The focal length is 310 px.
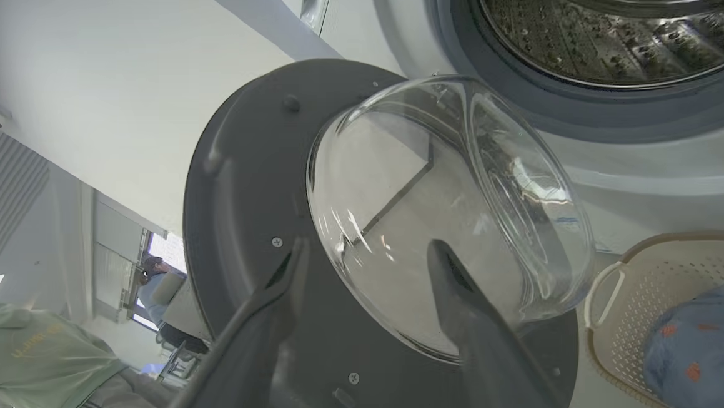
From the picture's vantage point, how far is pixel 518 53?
374mm

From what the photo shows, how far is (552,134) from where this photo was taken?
0.389m

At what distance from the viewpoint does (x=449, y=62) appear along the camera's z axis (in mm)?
407

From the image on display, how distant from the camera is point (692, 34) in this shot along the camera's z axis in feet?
0.875

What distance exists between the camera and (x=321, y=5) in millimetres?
427

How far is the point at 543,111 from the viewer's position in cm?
39.2

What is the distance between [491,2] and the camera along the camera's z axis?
1.153ft

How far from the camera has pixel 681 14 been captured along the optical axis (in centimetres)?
26.3

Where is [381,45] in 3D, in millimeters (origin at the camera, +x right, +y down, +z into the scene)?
(28, -227, 440)

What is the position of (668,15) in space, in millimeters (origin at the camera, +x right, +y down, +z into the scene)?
(287, -175, 273)

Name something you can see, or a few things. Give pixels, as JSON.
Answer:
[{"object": "green shirt", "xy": [28, 355]}]

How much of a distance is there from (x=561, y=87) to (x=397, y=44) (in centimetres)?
21.6

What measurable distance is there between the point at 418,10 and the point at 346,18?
0.371 ft
